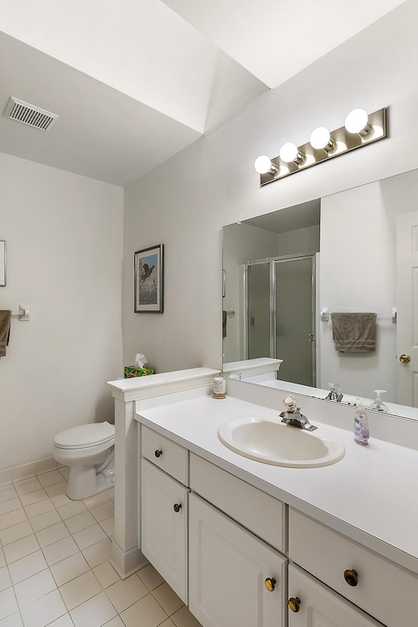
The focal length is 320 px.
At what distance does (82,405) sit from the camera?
8.89 feet

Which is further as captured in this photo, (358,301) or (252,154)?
(252,154)

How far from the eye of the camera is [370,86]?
1254 mm

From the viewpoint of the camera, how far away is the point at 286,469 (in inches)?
37.7

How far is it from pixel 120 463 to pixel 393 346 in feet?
4.25

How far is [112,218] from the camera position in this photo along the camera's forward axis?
2.86 metres

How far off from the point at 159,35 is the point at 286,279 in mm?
1366

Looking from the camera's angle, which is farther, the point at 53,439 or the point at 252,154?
the point at 53,439

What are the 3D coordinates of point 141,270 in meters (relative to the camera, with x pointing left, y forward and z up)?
(0.54, 2.62, 0.35)

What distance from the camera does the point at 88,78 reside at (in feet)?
5.20

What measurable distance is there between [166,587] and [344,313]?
4.76ft

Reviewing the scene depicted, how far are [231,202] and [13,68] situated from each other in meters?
1.20

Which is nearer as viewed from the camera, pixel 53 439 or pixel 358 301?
pixel 358 301

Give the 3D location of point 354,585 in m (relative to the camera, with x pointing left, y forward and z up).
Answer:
(-0.32, 0.69, -0.59)

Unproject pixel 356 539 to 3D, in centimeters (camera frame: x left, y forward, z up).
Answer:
(-32, 69, -49)

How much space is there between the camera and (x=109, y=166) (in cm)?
253

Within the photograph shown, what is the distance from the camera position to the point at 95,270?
2.77 m

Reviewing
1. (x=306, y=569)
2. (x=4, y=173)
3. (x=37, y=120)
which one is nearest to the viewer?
(x=306, y=569)

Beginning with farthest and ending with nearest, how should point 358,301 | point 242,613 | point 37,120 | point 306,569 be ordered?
point 37,120, point 358,301, point 242,613, point 306,569

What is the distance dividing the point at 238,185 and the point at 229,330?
0.83 meters

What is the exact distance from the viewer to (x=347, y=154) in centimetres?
133

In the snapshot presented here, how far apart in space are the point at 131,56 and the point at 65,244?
1.44m

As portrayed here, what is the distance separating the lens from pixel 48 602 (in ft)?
4.55
